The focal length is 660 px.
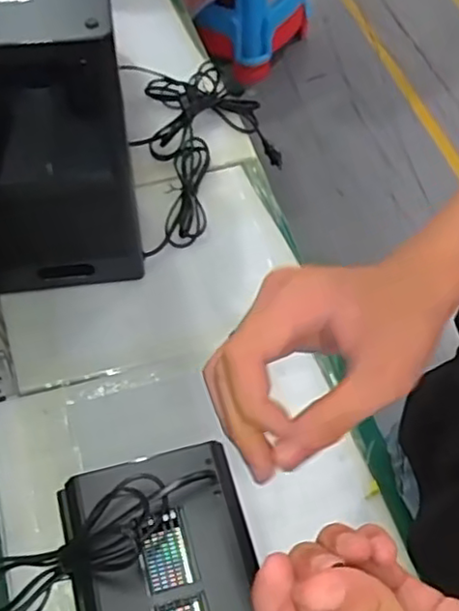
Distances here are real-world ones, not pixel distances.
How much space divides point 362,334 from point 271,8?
2.068m

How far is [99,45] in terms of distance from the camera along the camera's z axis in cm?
56.9

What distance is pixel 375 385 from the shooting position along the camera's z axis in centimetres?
28.6

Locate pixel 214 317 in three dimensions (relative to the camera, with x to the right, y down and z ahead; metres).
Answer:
(-0.019, 0.016, 0.821)

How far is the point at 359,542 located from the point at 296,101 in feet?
6.428

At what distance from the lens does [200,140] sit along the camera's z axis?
982 millimetres

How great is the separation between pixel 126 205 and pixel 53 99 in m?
0.165

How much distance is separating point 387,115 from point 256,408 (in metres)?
2.048

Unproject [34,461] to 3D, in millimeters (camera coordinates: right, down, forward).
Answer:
(-214, 171, 710)

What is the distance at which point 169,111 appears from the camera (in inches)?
41.40

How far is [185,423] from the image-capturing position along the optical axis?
749 mm

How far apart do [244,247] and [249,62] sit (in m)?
1.490

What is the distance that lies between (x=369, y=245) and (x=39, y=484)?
136.6cm

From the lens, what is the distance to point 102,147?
671 millimetres

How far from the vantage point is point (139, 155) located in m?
0.948

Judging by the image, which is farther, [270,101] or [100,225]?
[270,101]

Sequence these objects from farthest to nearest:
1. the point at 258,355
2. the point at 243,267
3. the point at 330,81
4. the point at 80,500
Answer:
the point at 330,81 > the point at 243,267 > the point at 80,500 > the point at 258,355

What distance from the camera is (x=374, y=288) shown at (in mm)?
312

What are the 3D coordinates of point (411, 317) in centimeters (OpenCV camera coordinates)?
(8.4, 0.6, 30.4)

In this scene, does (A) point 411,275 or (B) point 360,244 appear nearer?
(A) point 411,275

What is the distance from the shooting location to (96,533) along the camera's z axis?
0.482 metres

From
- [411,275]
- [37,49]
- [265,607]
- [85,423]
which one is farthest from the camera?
[85,423]

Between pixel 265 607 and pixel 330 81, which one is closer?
pixel 265 607
